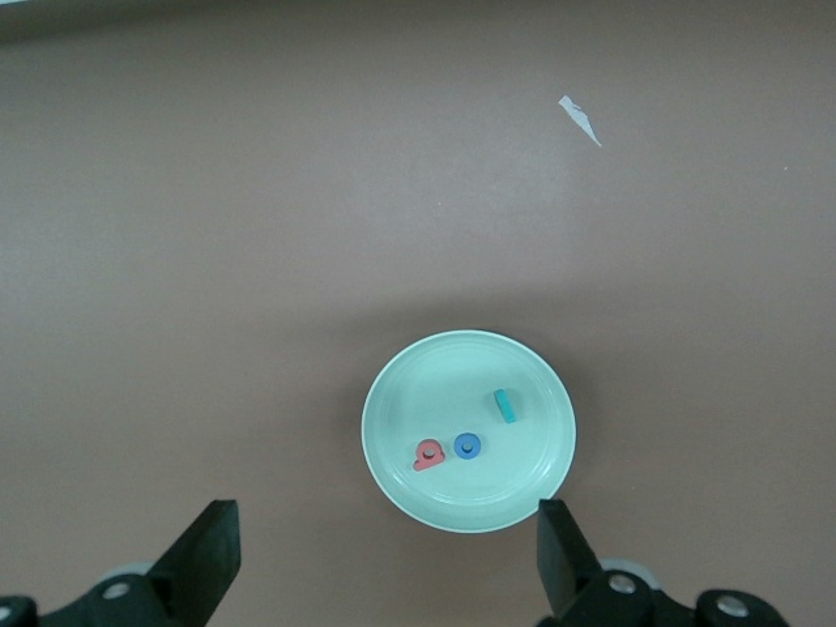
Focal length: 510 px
how wide the green plate seen at x=434, y=391 is, in cm? Roughly is fine. Reply in plain English. Answer: About 20 centimetres across.
